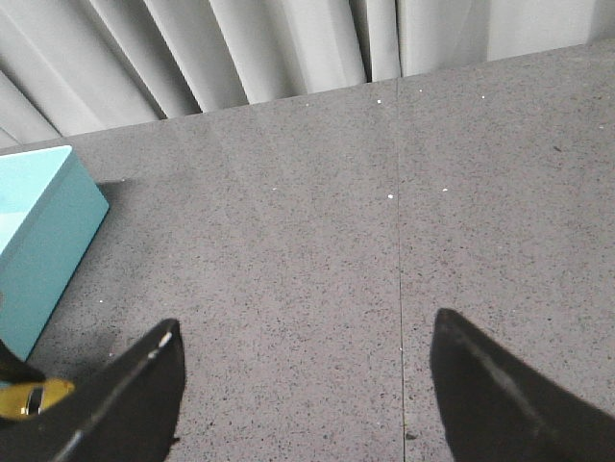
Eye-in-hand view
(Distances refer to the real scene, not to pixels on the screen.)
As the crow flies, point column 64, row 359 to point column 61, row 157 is 10 in.
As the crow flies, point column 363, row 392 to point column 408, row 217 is 8 in.
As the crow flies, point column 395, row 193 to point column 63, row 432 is 19 in.
